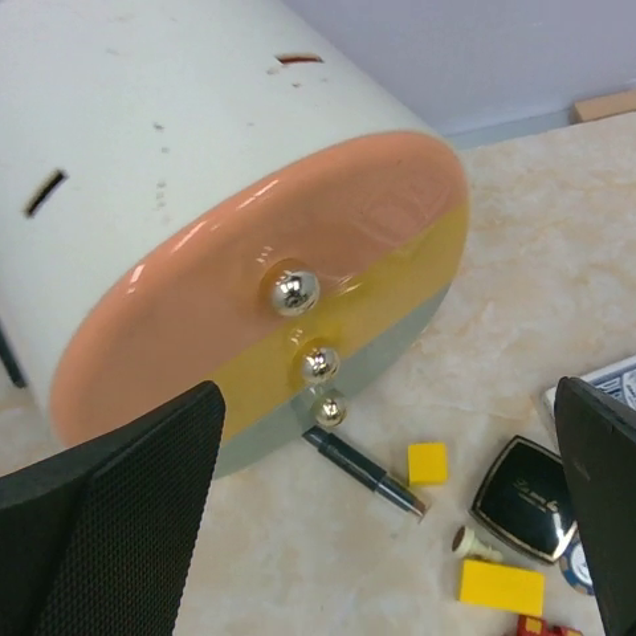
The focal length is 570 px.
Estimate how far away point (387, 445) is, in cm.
41.2
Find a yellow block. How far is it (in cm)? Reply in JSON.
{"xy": [497, 586], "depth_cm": 34.9}
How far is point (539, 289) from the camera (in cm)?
46.6
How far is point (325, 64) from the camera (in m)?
0.25
